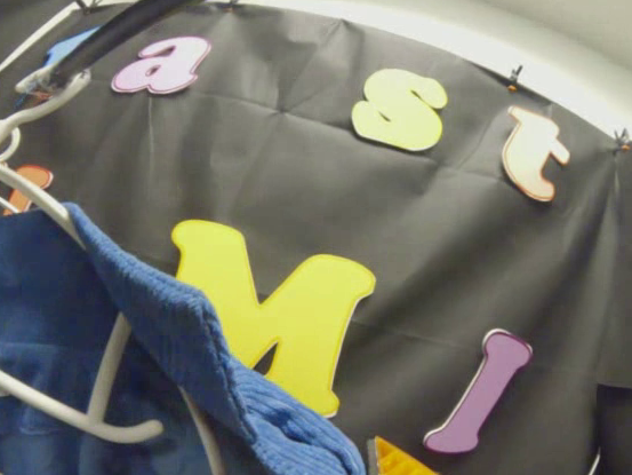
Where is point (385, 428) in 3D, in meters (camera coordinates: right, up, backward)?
(0.115, -0.366, -0.534)

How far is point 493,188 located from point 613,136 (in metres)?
0.672

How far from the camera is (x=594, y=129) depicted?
2.729ft

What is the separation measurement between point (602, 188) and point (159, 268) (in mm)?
1072

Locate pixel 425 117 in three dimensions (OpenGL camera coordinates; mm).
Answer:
(225, 302, -728)

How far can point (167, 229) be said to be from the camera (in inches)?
24.18

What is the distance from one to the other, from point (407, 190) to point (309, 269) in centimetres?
25.1

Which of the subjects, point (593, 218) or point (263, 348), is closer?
point (263, 348)

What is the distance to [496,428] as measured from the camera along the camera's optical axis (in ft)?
1.787

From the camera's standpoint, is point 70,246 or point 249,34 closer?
point 70,246

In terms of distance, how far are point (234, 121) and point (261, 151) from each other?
99 millimetres

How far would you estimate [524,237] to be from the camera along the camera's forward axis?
0.673 meters

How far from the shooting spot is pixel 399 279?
60.7 centimetres

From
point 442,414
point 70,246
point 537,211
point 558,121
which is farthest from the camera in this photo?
point 558,121

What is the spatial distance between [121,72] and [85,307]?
0.763 meters

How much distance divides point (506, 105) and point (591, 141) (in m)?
0.306

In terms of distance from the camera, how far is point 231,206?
0.631m

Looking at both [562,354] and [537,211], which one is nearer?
[562,354]

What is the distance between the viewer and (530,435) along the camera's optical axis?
0.535 metres

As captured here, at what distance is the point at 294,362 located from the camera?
556 millimetres

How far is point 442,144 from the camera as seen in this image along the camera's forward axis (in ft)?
2.351

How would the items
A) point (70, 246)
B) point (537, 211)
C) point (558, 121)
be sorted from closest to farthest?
point (70, 246)
point (537, 211)
point (558, 121)

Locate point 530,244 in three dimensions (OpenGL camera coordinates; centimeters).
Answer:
(44.4, 0.0, -67.0)
